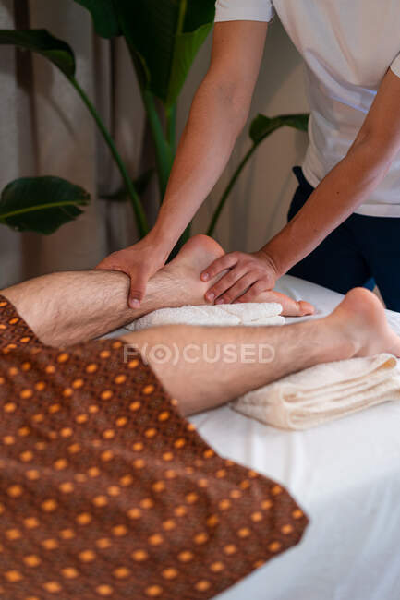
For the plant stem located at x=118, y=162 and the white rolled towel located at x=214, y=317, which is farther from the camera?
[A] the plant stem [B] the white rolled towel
[A]
